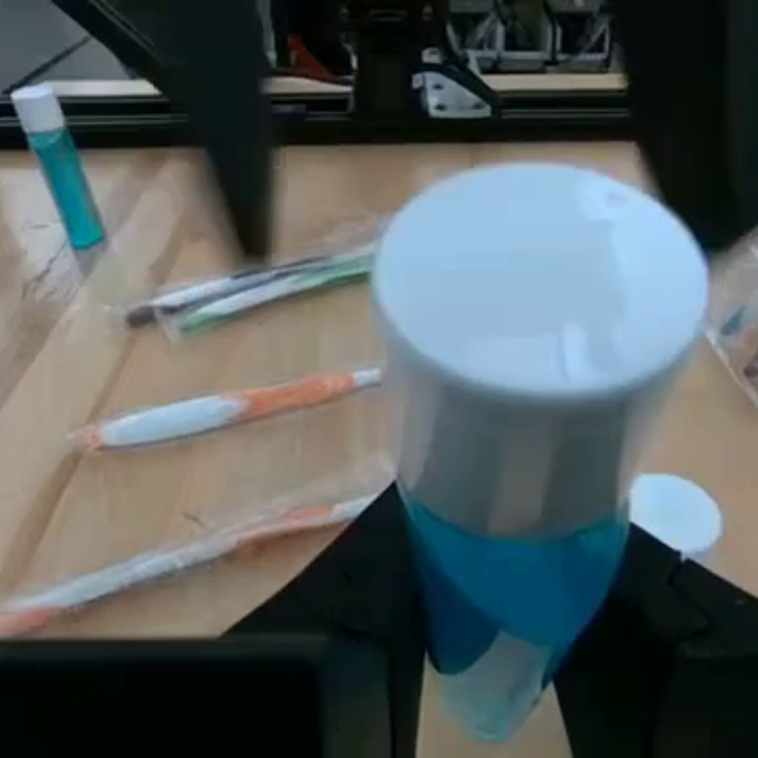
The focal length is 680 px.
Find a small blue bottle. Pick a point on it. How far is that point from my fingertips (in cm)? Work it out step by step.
Where the fingertips would meet: pixel (475, 498), depth ≈ 10.9 cm
Small blue bottle: pixel (34, 97), depth ≈ 37.1 cm
Ahead = object depth - fingertip depth = 37.1 - 10.9 = 26.2 cm
Right of the fingertips ≈ -21.7 cm
Down from the fingertips ≈ -17.5 cm
Distance = √(ahead² + right² + down²) = √(26.2² + (-21.7)² + (-17.5)²) = 38.3 cm
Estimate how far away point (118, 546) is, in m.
0.248
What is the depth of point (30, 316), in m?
0.364
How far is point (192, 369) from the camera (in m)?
0.328
